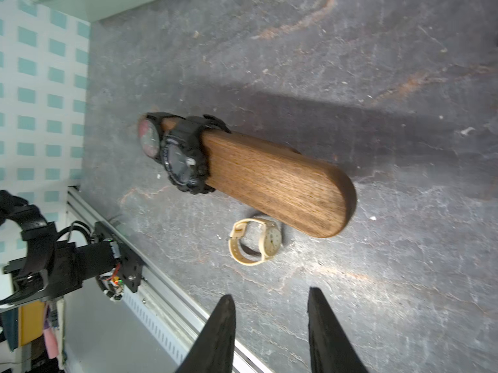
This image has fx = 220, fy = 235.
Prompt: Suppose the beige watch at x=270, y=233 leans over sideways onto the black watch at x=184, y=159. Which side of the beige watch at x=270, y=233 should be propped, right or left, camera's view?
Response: left

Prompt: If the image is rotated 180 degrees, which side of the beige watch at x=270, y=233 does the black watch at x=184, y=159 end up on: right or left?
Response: right

